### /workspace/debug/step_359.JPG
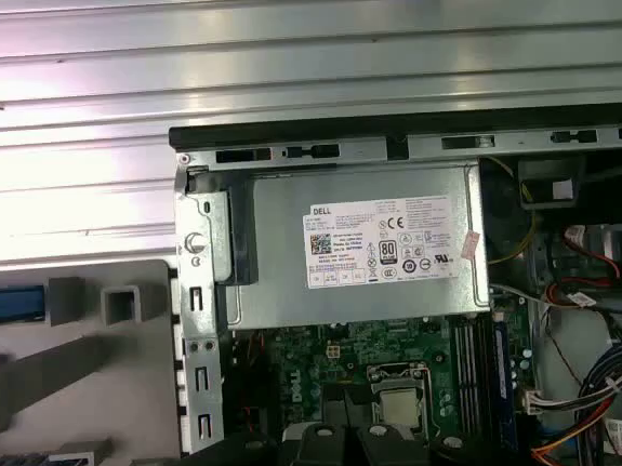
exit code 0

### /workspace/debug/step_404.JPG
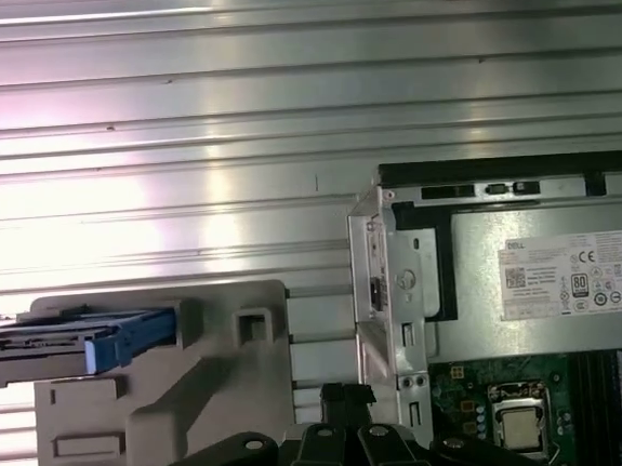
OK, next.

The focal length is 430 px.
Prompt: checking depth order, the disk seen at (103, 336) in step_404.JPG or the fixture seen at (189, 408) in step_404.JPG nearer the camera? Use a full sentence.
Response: When the disk seen at (103, 336) in step_404.JPG and the fixture seen at (189, 408) in step_404.JPG are compared by distance to the camera, the closer is the disk.

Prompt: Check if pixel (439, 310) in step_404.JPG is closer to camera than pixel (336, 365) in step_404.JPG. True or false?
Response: true

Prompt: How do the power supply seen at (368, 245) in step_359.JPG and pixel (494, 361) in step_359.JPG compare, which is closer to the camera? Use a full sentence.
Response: Of pixel (494, 361) in step_359.JPG and the power supply seen at (368, 245) in step_359.JPG, the one nearer the lens is the power supply seen at (368, 245) in step_359.JPG.

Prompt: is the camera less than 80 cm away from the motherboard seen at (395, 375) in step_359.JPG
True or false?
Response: true

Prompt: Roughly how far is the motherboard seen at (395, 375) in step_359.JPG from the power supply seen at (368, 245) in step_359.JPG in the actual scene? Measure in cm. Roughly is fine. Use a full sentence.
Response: Taking depth into account, the motherboard seen at (395, 375) in step_359.JPG and the power supply seen at (368, 245) in step_359.JPG are 18 cm apart.

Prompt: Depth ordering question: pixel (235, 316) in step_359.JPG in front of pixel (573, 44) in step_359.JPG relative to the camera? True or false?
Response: true

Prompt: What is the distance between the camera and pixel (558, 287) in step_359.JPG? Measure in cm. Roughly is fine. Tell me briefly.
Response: Pixel (558, 287) in step_359.JPG is at a depth of 32 cm.

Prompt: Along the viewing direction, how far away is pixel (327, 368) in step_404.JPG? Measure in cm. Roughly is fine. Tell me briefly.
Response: Pixel (327, 368) in step_404.JPG is at a depth of 37 cm.

